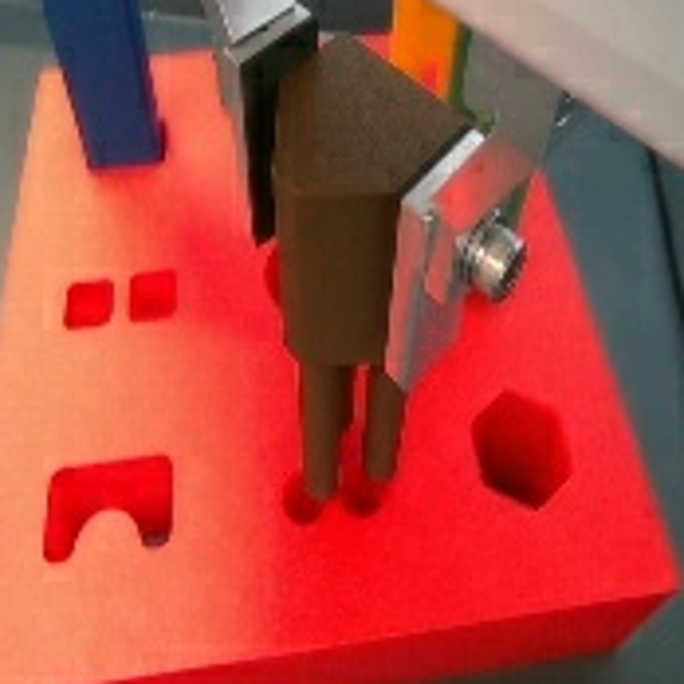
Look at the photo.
[request] How distant is the red board at (222,579) from the surface at (253,88)?
[reply] Estimated: 11.3 cm.
[request] How far is the surface at (544,426) from where the picture was taken?
[reply] Roughly 23.0 cm from the viewpoint.
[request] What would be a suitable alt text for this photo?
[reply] A metal gripper holds a brown pronged piece over a red board with cut-out holes.
[request] What's the distance to the surface at (253,88) from the camera position?
[reply] About 14.2 cm.
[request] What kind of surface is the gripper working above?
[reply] A red board with shaped holes
[request] What's the distance to the red board at (222,579) from the camera position?
[reply] Around 19.0 cm.
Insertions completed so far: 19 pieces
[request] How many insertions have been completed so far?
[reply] So far, 19 pieces have been inserted.
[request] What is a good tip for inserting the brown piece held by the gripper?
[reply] Line its prongs up with the round holes before gently lowering it.
